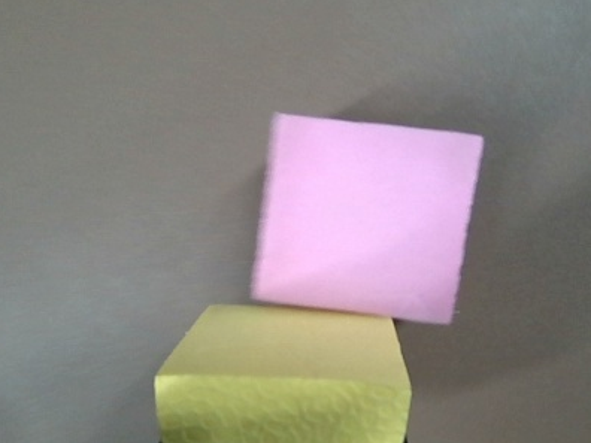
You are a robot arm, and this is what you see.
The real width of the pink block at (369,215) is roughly 2.6 in.
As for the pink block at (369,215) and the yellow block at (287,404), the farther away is the pink block.
